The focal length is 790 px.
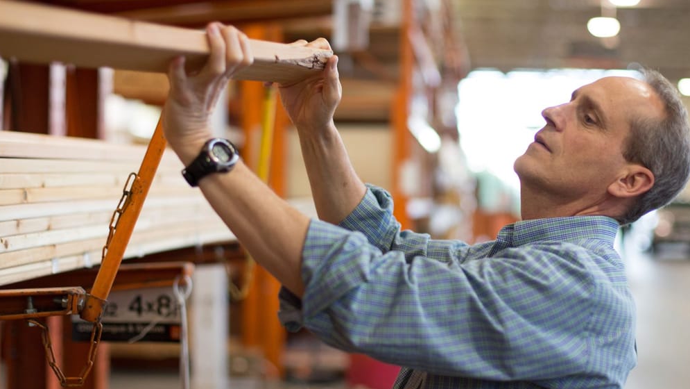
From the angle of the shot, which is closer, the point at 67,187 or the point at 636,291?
the point at 67,187

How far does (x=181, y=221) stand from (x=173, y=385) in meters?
4.85

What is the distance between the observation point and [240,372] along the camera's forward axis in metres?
7.28

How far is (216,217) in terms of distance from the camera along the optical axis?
2643mm

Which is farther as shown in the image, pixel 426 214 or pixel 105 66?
pixel 426 214

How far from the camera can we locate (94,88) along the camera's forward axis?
3247 millimetres

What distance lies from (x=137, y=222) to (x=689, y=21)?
934 inches

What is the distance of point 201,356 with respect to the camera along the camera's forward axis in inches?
250

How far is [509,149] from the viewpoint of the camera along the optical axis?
2806cm

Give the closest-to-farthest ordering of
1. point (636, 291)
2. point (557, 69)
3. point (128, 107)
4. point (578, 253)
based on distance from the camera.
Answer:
point (578, 253) → point (128, 107) → point (636, 291) → point (557, 69)

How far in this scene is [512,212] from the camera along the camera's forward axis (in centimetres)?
1844

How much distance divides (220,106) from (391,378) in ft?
8.60

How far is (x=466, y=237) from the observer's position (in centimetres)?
1364

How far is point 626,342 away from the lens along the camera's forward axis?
1.55 m

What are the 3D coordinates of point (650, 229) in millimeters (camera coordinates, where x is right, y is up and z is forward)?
(9302, -1068, 23831)

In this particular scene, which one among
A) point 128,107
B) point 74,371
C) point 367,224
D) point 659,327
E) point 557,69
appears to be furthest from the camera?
point 557,69

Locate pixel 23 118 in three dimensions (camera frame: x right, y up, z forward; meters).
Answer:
(-1.19, 0.28, 3.01)

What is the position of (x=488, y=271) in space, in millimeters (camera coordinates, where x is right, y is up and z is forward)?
(267, -144, 1465)

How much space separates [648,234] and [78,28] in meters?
25.5

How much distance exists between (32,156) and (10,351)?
156 cm

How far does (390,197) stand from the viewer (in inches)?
75.9

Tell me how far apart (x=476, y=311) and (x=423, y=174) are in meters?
7.97
